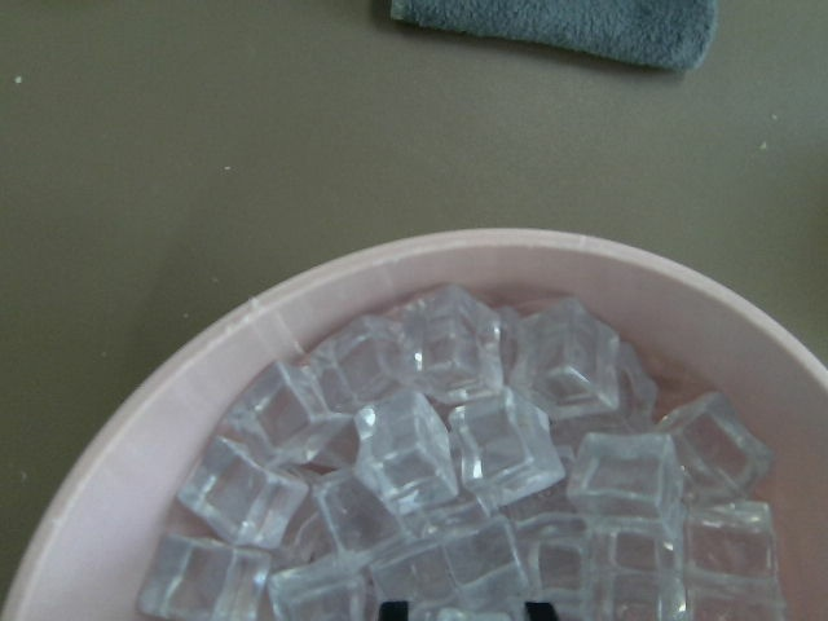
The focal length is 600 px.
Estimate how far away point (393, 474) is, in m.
0.159
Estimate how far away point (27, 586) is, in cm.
10.8
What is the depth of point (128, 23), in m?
0.211
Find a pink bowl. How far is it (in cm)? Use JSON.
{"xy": [91, 550], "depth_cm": 12.4}
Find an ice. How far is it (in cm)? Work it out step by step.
Location: (199, 578)
Edges: (150, 570), (260, 596)
Apparent span = √((260 - 150)² + (596 - 570)²) = 113 px
Actual span ≈ 2.9 cm
Depth = focal length · actual span / apparent span = 600 · 2.9 / 113 = 15.4 cm
